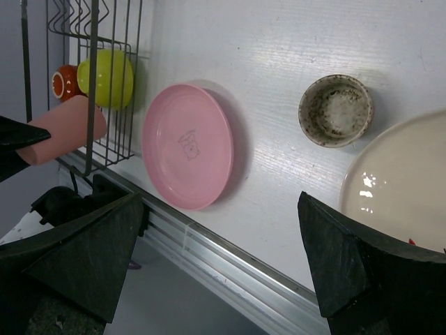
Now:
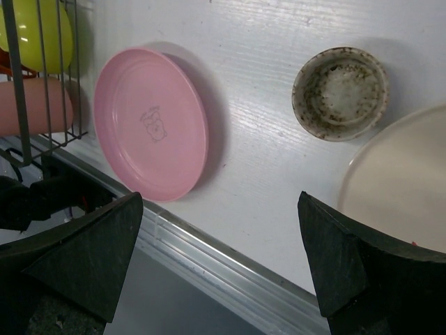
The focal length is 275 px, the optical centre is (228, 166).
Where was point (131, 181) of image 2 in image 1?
[167, 194]
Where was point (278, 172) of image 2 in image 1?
[291, 182]
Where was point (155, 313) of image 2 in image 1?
[178, 326]
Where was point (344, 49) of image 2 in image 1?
[336, 76]
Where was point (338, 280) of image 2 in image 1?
on the gripper
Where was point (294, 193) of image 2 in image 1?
hidden
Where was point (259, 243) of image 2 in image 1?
[276, 248]
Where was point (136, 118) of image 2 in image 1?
[175, 141]
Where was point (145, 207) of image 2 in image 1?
[176, 218]
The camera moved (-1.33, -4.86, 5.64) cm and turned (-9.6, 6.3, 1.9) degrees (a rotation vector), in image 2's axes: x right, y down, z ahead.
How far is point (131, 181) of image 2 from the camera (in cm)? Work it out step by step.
Same point in image 1: (167, 194)
Lens distortion: small
With the camera's turn undone = (167, 194) rotated by (9.6, -6.3, -1.9) degrees = (135, 150)
Disparity in y = 150 - 181 = -31 px
Pixels from centre = 150 - 166 = -16 px
Depth = (focal length × move down - pixels from centre × move ahead) / disparity = (275 × (-4.86) - (-16) × 5.64) / (-31) = (-1336.5 - (-90.24)) / (-31) = -1246.26 / (-31) = 40.2 cm
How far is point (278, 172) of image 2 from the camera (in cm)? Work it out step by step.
Same point in image 1: (291, 182)
Lens distortion: small
With the camera's turn undone = (291, 182) rotated by (9.6, -6.3, -1.9) degrees = (260, 134)
Disparity in y = 134 - 172 = -38 px
Pixels from centre = 134 - 166 = -32 px
Depth = (focal length × move down - pixels from centre × move ahead) / disparity = (275 × (-4.86) - (-32) × 5.64) / (-38) = (-1336.5 - (-180.48)) / (-38) = -1156.02 / (-38) = 30.4 cm
